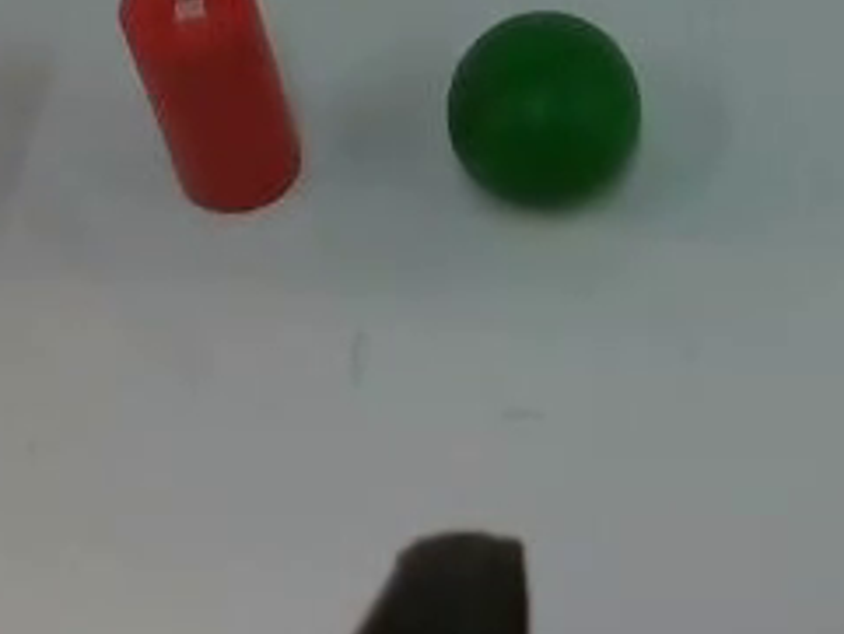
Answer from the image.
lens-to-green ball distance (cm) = 46.0
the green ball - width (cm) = 4.2
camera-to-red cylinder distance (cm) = 44.6
